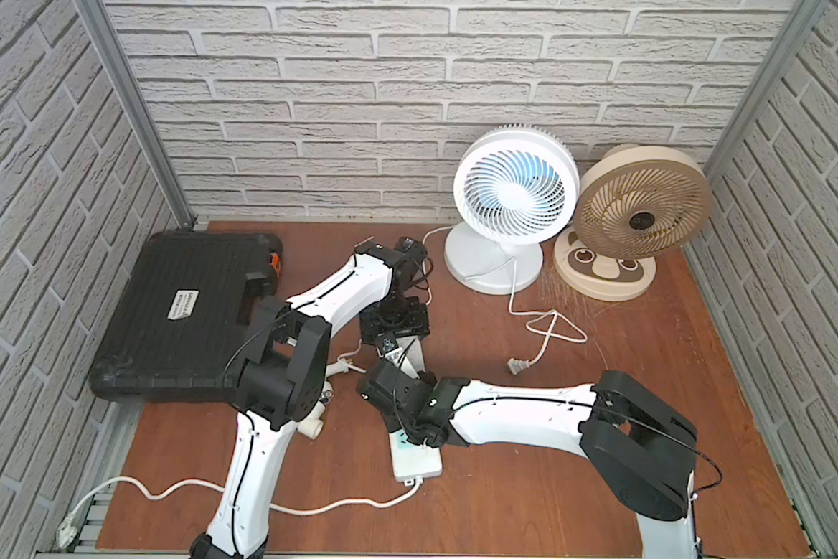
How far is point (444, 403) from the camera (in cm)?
64.9
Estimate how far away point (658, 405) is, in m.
0.53
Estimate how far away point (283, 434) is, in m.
0.61
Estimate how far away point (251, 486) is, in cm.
62.2
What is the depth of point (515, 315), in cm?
106.4
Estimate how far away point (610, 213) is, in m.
0.94
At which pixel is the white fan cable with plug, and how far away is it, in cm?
(550, 325), 92.6 cm
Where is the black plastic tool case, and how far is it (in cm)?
(190, 306), 98.2 cm
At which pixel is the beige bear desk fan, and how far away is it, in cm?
(636, 204), 91.9 cm
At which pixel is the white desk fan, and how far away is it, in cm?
(514, 188), 90.5 cm
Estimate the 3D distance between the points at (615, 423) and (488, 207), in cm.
50.2
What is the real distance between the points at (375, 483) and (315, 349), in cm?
38.3
